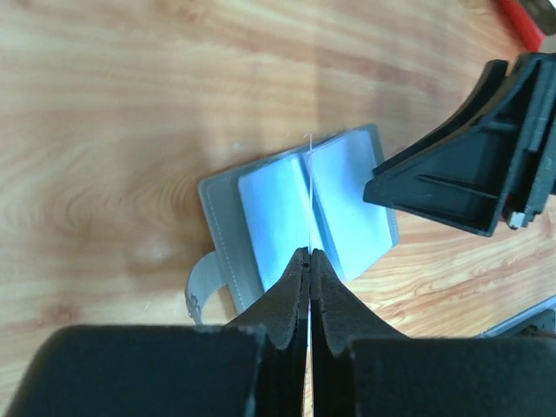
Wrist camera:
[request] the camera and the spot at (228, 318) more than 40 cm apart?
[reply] No.
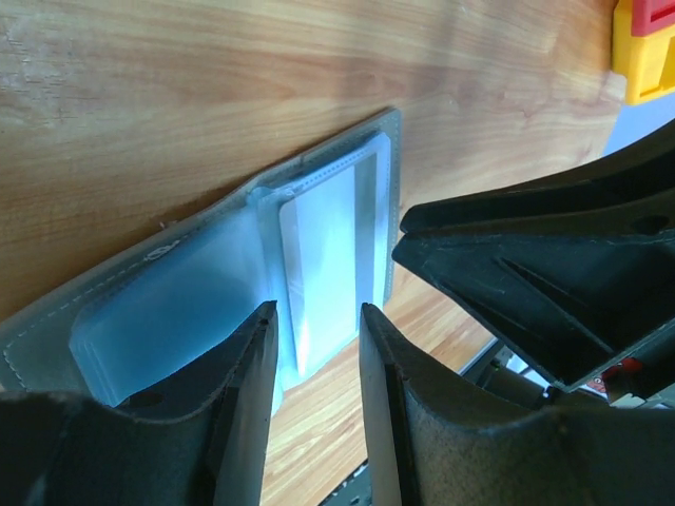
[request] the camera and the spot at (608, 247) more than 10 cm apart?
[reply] Yes.
